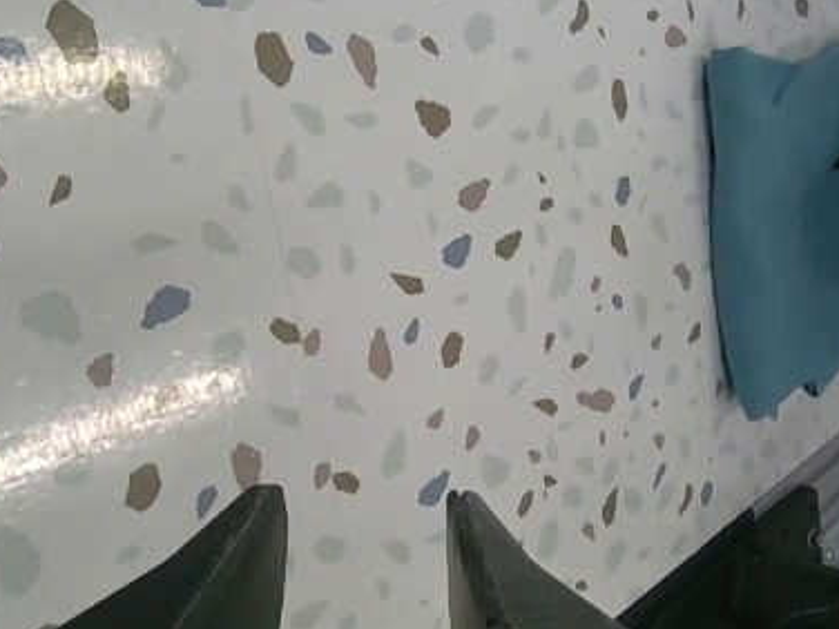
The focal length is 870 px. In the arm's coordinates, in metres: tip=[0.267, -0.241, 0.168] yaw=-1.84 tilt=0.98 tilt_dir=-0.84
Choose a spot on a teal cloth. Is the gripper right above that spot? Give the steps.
Teal cloth: pixel (795, 226)
Where the gripper would land: (59, 407)
Gap right in the picture ≈ 0.412 m
Gap up in the picture ≈ 0.079 m
Picture right, in the arm's axes = (cos(yaw), sin(yaw)) = (cos(-1.84), sin(-1.84)) = (-0.266, -0.964)
Picture up, in the arm's axes = (-sin(yaw), cos(yaw)) = (0.964, -0.266)
Move = gap right × picture right + gap up × picture up = 0.412 × (-0.266, -0.964) + 0.079 × (0.964, -0.266) = (-0.033, -0.418) m
Target = tip + move = (0.267, -0.241) + (-0.033, -0.418) = (0.234, -0.659) m
Length of the move = √((-0.033)² + (-0.418)²) = 0.419 m
Lined up (within 0.02 m)? 0.419 ≥ 0.02, so no
